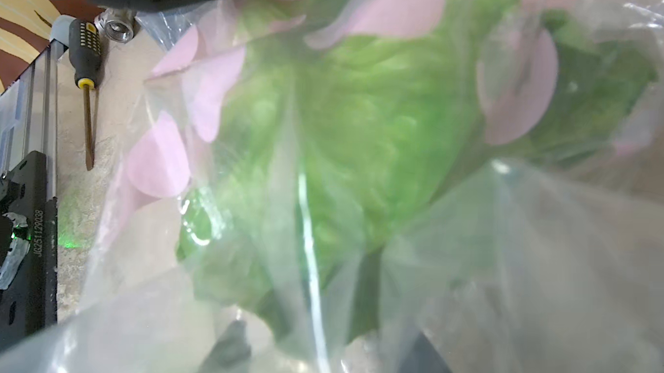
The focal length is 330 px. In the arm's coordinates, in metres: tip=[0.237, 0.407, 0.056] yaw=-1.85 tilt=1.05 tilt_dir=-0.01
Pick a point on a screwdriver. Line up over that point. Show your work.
Screwdriver: pixel (84, 63)
Where the gripper would land: (369, 344)
Error right in the picture ≈ -0.278 m
Error up in the picture ≈ 0.234 m
Picture right, in the arm's axes = (cos(yaw), sin(yaw)) = (cos(-1.85), sin(-1.85)) = (-0.276, -0.961)
Picture up, in the arm's axes = (-sin(yaw), cos(yaw)) = (0.961, -0.276)
Move = error right * picture right + error up * picture up = -0.278 * (-0.276, -0.961) + 0.234 * (0.961, -0.276) = (0.302, 0.203) m
Goal = tip + move = (0.237, 0.407) + (0.302, 0.203) = (0.539, 0.610) m
Length of the move = sqrt(0.302^2 + 0.203^2) = 0.364 m
Already lined up (within 0.02 m)? 0.364 >= 0.02, so no
